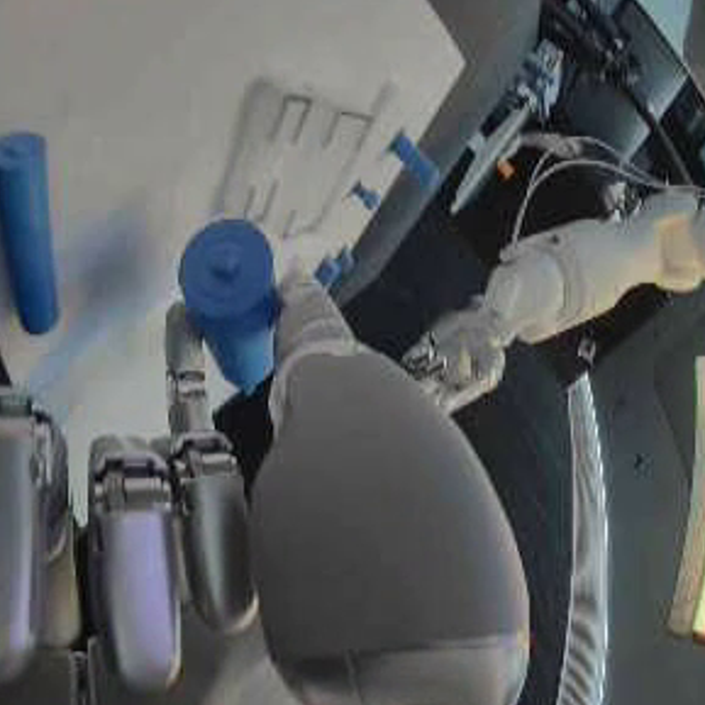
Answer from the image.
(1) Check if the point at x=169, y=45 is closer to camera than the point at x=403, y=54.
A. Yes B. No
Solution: A. Yes
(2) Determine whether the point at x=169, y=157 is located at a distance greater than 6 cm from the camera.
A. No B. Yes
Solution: B. Yes
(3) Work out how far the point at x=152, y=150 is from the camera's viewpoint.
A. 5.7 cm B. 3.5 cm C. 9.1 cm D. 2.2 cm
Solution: C. 9.1 cm
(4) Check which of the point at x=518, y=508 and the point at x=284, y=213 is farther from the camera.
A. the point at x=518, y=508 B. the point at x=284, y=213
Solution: A. the point at x=518, y=508
